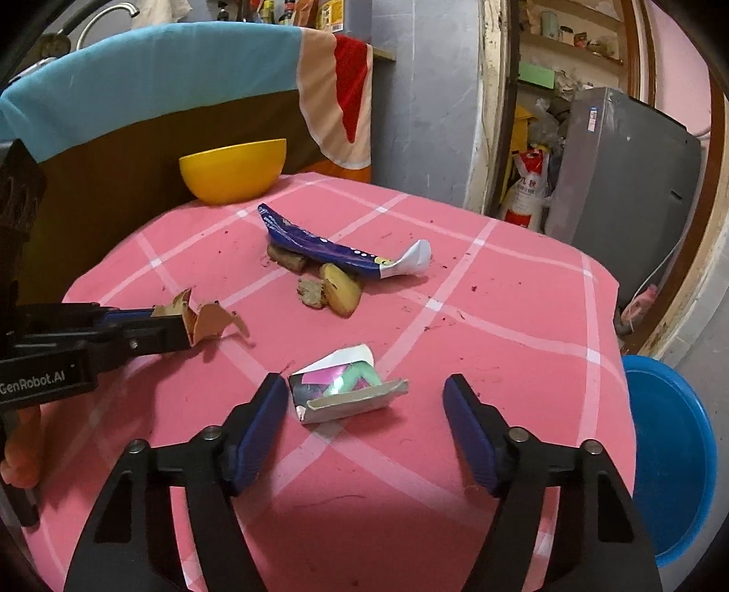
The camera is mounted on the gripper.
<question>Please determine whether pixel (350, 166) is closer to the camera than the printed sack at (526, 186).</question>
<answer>yes</answer>
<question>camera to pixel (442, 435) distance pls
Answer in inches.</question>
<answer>4.0 inches.</answer>
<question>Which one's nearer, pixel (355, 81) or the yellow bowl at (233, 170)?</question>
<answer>The yellow bowl at (233, 170) is the nearer one.</answer>
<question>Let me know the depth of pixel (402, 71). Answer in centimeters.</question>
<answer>It's about 48.1 centimeters away.</answer>
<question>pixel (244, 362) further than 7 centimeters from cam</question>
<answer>yes</answer>
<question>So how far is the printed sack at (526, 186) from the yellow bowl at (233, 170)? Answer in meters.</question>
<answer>Best guess: 1.439 meters.</answer>
